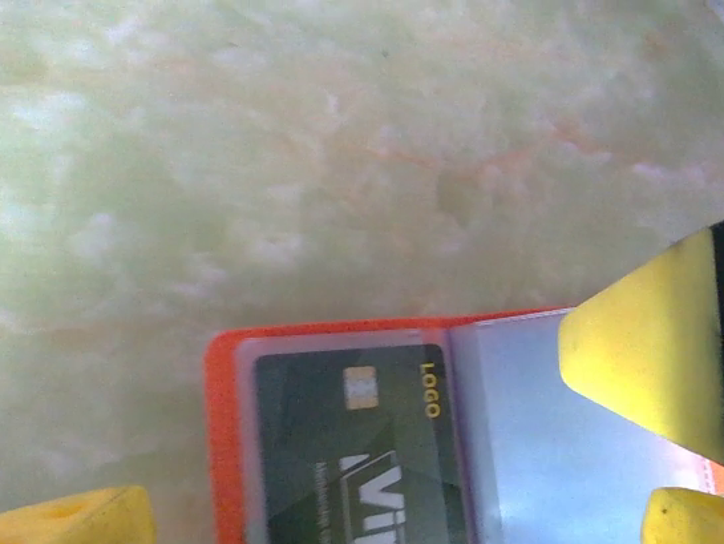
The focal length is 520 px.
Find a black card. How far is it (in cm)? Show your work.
Location: (362, 486)
Edges: (266, 504), (461, 488)
Apparent size = √((461 - 266)² + (504 - 488)²) = 196 px
True size ≈ 5.2 cm
Depth = focal length · true size / apparent size = 520 · 5.2 / 196 = 13.8 cm
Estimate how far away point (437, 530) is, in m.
0.139
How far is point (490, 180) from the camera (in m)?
0.183
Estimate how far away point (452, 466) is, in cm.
14.5
